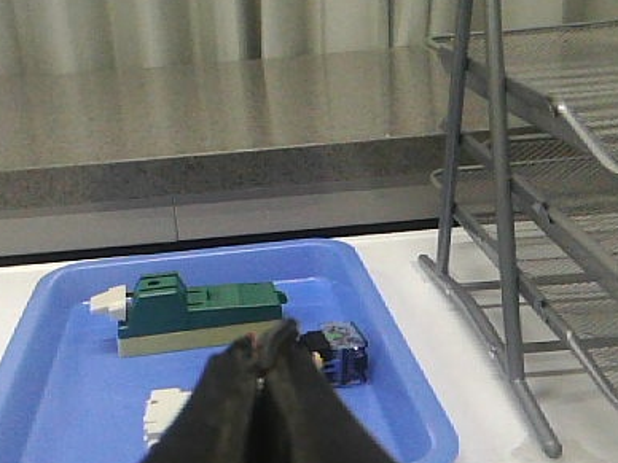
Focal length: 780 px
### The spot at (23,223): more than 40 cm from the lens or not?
Yes.

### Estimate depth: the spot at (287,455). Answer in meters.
0.090 m.

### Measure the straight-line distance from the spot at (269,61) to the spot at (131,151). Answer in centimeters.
54.4 cm.

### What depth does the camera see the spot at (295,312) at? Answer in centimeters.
60.8 cm.

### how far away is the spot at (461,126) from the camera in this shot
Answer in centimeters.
56.5 cm.

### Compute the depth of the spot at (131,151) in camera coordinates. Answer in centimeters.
74.0 cm.

